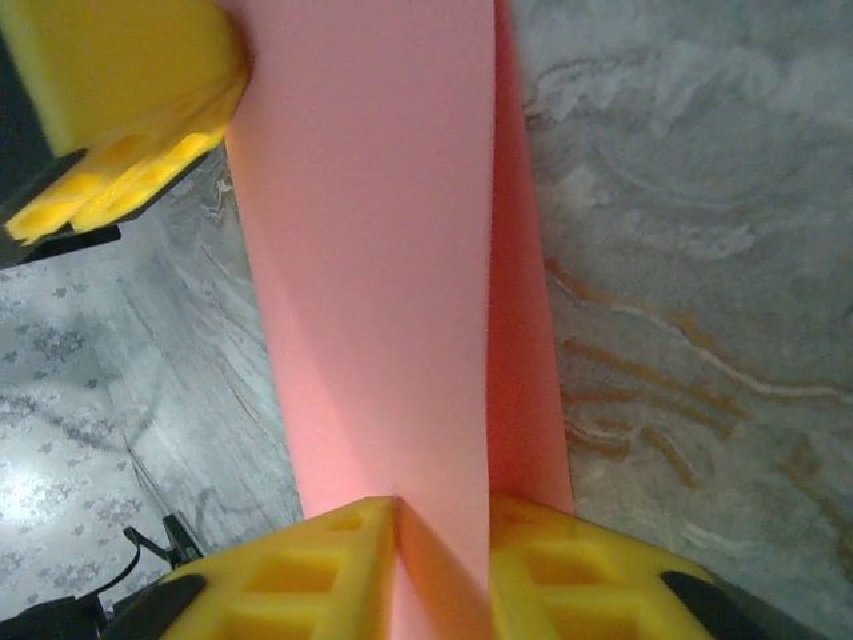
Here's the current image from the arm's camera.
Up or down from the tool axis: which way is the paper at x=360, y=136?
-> up
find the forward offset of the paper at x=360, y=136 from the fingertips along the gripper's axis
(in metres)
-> 0.022m
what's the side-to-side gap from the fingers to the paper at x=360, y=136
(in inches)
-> 0.5in to the left
